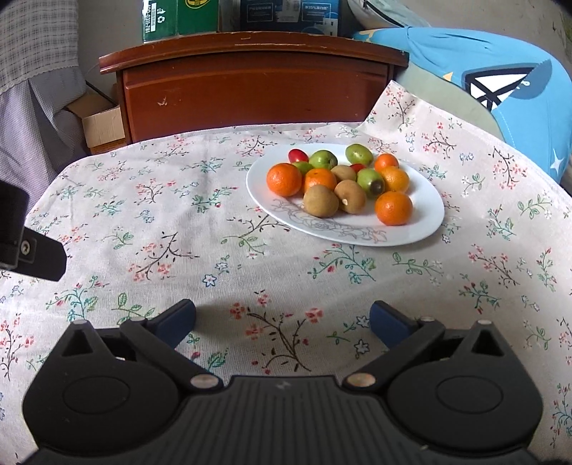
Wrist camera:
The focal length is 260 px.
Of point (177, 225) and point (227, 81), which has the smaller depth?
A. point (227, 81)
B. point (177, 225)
B
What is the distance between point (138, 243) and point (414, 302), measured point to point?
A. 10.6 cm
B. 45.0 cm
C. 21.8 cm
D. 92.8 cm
C
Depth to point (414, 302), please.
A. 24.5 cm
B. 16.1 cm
B
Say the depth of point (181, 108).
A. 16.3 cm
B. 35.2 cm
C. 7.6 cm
B
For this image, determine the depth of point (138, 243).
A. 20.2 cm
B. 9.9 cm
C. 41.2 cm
A
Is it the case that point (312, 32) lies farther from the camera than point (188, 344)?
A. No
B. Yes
B
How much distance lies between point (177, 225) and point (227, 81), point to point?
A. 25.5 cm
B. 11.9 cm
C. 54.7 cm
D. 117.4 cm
A
